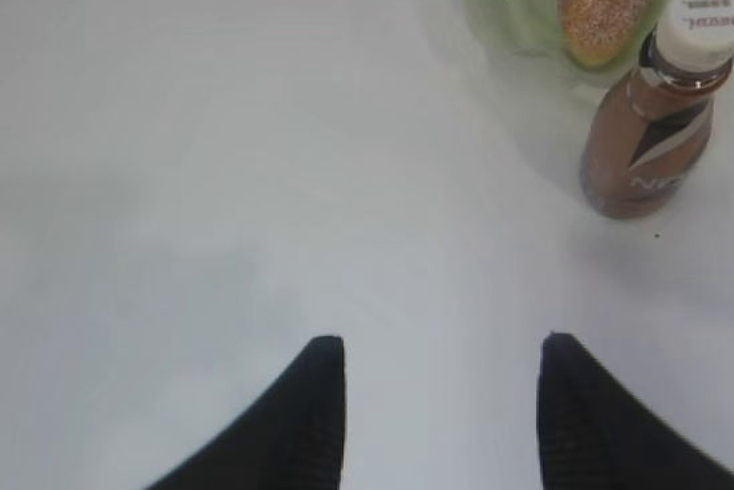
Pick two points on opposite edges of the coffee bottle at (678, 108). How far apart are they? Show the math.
True span: about 4.6 cm
Opposite edges: (622, 80), (710, 124)
Span in pixels = sqrt((710 - 622)^2 + (124 - 80)^2) = 98 px
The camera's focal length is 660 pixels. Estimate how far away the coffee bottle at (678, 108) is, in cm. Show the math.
Distance from the camera = focal length * true span / span in pixels = 660 * 4.6 / 98 = 31.0 cm
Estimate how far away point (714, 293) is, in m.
0.38
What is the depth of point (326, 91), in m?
0.45
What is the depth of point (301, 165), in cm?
43.1
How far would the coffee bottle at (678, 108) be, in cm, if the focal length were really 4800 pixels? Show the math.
Distance from the camera = focal length * true span / span in pixels = 4800 * 4.6 / 98 = 225.3 cm
